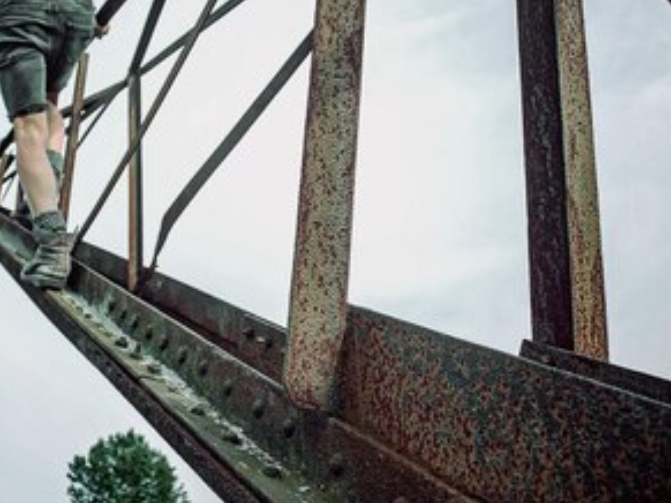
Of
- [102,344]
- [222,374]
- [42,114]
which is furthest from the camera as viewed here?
[42,114]

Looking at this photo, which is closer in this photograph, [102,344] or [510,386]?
[510,386]

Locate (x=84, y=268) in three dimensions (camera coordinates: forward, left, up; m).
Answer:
(2.81, 1.23, -0.09)

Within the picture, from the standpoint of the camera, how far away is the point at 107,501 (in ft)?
115

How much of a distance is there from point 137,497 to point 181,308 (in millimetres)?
37720

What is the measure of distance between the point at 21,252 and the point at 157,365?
2.46 metres

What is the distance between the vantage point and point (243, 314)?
1921 millimetres

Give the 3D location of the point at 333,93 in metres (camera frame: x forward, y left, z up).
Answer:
(1.24, 0.01, 0.32)

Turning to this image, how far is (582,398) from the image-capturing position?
0.82 m

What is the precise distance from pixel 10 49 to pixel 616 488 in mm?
2975

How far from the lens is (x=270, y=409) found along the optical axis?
4.42ft

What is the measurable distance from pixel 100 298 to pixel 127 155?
66cm

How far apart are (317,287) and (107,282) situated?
1.65m

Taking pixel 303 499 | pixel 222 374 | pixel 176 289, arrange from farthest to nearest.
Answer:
pixel 176 289 > pixel 222 374 > pixel 303 499

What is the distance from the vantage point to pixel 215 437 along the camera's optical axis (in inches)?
52.3

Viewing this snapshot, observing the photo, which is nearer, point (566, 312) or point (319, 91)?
point (319, 91)

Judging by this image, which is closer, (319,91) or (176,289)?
(319,91)

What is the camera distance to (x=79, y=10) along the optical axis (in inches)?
116

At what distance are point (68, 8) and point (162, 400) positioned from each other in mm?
2320

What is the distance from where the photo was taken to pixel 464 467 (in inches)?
37.4

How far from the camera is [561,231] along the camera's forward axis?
171cm

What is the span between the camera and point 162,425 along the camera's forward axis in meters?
1.51

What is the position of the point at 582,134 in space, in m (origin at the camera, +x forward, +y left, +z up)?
(1.77, -0.62, 0.31)
